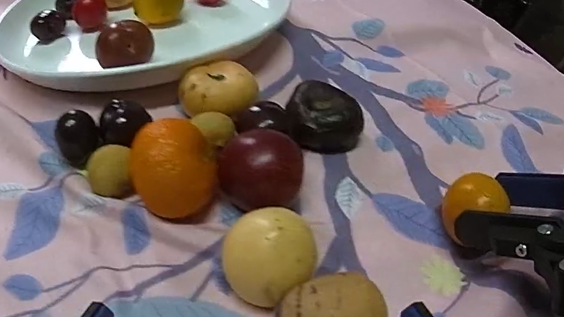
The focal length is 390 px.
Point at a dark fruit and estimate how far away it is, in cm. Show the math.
Pixel: (260, 167)
Edge pixels: (218, 172), (303, 165)
Size in pixels = √((303 − 218)² + (172 − 165)²) = 85 px
Actual size ≈ 3.8 cm
Distance = focal length × actual size ÷ size in pixels = 390 × 3.8 ÷ 85 = 17.4 cm
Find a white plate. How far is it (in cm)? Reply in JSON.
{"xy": [253, 9], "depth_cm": 31.4}
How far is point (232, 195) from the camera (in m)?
0.174
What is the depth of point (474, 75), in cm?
28.3
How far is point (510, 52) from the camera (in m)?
0.321
